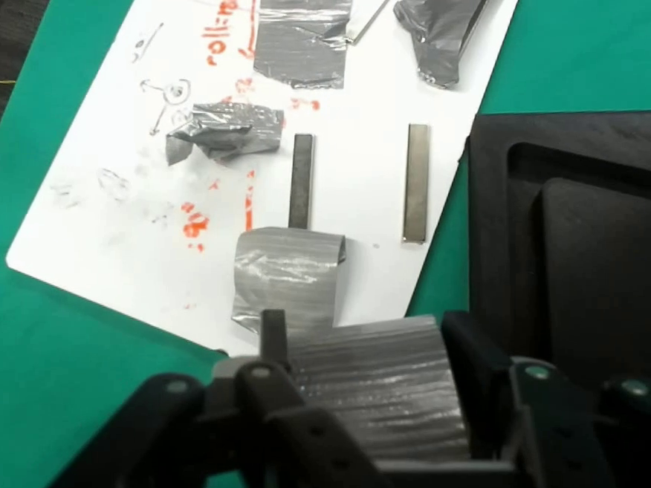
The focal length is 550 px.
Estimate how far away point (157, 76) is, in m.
0.300
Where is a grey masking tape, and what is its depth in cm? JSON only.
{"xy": [302, 24], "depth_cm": 28.9}
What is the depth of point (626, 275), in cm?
21.2
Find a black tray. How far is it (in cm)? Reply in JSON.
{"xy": [606, 188], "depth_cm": 22.9}
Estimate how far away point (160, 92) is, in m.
0.297
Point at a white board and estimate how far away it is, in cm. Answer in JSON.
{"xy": [134, 225], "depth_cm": 28.1}
